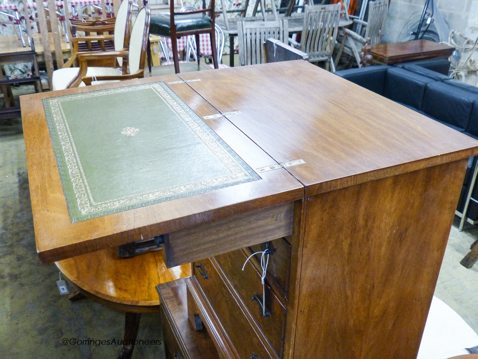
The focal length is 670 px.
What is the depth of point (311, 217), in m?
2.157
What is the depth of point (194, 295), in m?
2.808
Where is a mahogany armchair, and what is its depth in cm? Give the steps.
Pixel: (110, 73)
Opposite edges: (53, 89), (148, 37)
Size in the image = √((148 - 53)² + (89 - 37)²) = 108 px
Actual size ≈ 72.0 cm
Distance from the camera = focal length × actual size / size in the image = 670 × 72.0 / 108 = 446.7 cm
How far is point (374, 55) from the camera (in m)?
5.343
